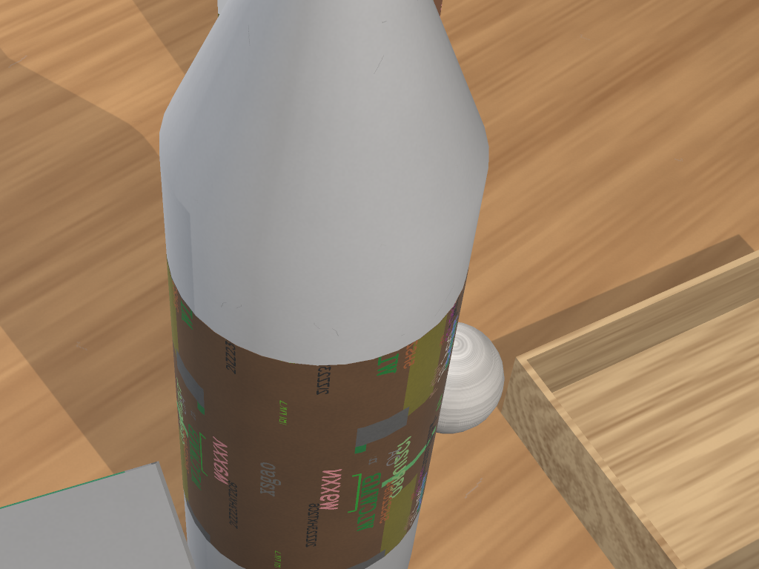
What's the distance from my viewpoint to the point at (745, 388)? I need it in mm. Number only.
500

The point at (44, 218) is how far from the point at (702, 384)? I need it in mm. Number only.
264

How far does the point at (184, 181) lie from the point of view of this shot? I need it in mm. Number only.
290

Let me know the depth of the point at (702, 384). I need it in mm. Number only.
500

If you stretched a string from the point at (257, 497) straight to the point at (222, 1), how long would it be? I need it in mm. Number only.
231

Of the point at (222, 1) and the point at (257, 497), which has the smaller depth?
point at (257, 497)

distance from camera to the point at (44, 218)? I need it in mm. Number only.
531

